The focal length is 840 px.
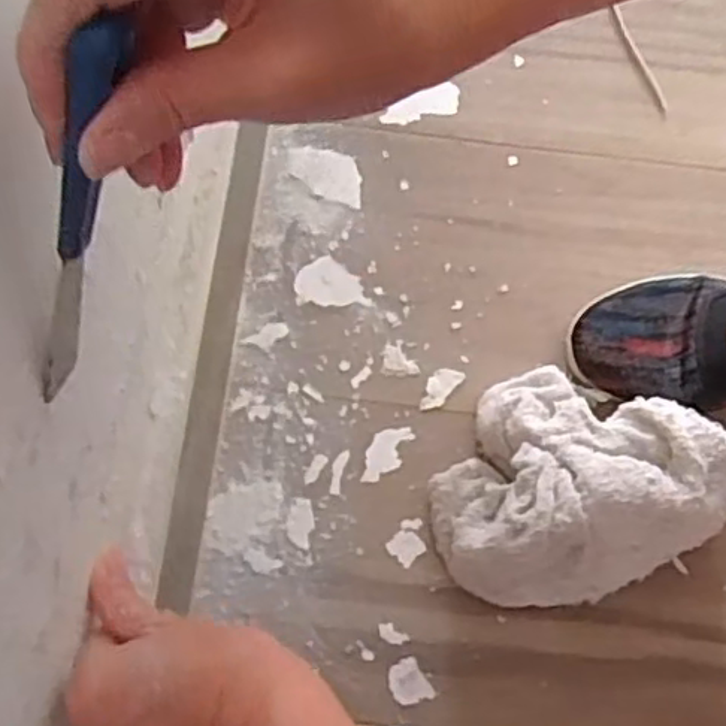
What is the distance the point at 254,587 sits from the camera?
20.83 inches

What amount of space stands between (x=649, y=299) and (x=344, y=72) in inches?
14.97

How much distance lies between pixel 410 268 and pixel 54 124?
1.249 feet

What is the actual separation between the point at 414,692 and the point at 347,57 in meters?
0.41

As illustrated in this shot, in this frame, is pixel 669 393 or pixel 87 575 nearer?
pixel 87 575

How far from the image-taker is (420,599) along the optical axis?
53.2 centimetres

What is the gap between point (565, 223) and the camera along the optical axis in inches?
23.48

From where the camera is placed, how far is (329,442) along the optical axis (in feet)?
1.82

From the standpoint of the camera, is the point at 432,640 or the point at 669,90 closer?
the point at 432,640

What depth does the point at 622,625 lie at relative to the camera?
1.742 ft

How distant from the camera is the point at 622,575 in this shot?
48.7 cm

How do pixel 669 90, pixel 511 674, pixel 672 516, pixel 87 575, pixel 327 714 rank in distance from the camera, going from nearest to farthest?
1. pixel 327 714
2. pixel 87 575
3. pixel 672 516
4. pixel 511 674
5. pixel 669 90

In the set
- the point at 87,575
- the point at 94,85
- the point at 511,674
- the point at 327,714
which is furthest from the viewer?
the point at 511,674

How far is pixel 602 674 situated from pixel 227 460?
0.896 feet

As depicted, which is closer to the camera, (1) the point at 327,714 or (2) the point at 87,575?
(1) the point at 327,714

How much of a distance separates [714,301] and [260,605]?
34.9 centimetres

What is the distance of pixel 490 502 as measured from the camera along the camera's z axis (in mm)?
517

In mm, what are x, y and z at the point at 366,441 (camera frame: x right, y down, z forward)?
(3, 52, 554)

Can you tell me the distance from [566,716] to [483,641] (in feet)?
0.22

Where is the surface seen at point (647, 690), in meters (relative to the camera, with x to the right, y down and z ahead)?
(0.177, 0.204, 0.521)

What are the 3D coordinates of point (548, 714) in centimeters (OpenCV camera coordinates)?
(11.5, 21.7, 51.5)

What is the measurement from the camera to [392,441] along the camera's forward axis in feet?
1.82

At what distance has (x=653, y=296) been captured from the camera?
55.7 cm
